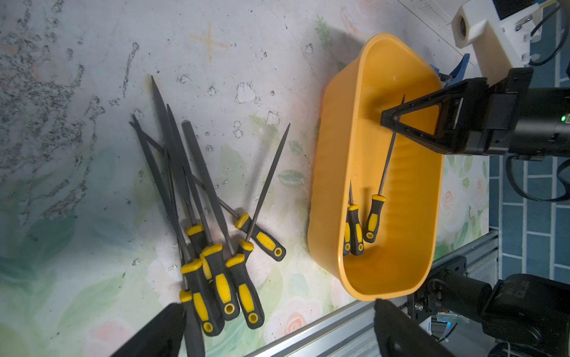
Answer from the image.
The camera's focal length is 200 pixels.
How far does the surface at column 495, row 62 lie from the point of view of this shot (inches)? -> 7.0
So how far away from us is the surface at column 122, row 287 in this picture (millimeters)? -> 155
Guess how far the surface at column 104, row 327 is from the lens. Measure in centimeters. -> 15.1
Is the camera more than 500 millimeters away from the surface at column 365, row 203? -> No.
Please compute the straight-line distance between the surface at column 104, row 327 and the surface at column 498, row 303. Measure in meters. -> 0.463
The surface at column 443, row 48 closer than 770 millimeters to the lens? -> Yes.
